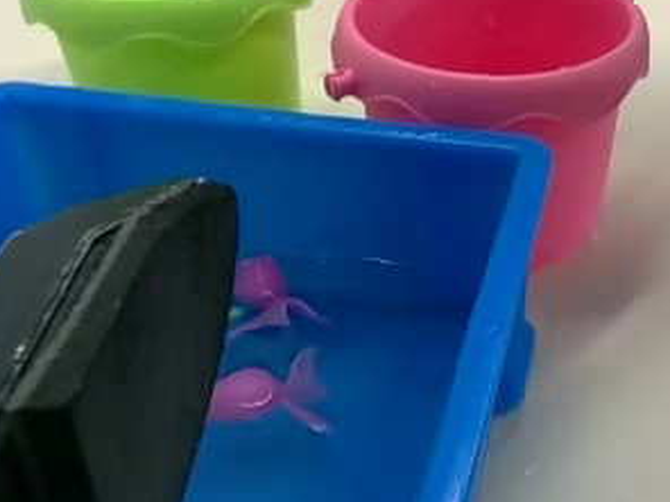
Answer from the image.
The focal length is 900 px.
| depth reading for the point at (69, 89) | 0.312 metres |
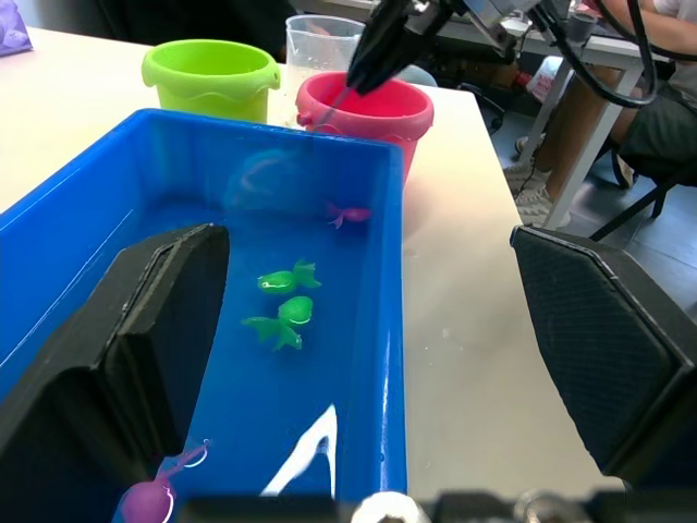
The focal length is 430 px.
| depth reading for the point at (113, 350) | 0.055 metres |
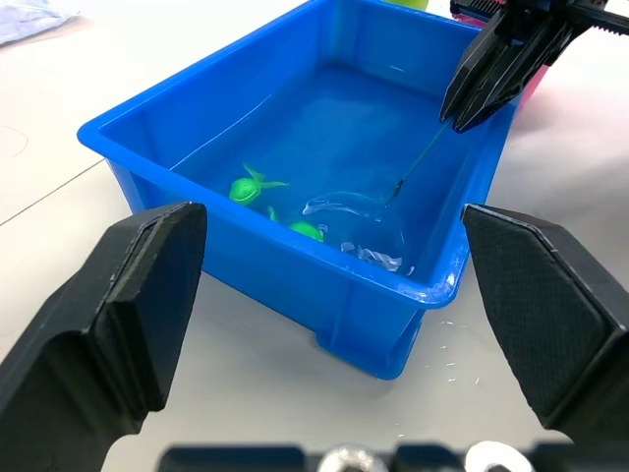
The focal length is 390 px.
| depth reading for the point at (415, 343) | 0.199 metres |
